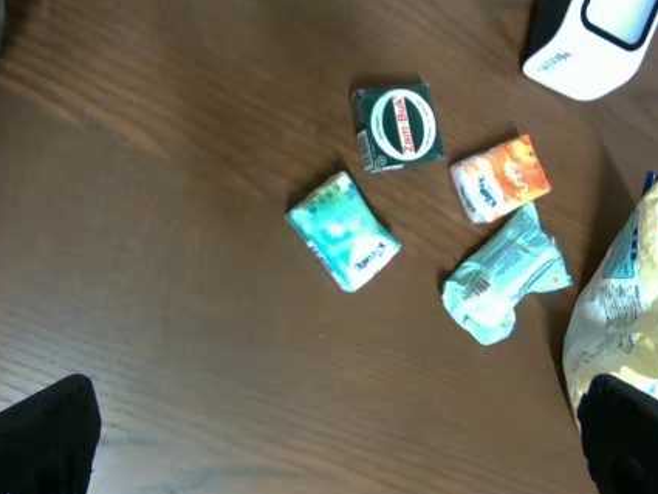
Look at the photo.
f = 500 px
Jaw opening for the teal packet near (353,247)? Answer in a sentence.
My estimate is 49 mm.

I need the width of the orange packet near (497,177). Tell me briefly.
Around 52 mm, I'd say.

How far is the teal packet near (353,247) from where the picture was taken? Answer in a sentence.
That's 361 mm.

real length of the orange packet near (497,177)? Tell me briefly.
Around 76 mm long.

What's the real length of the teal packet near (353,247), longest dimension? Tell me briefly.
75 mm.

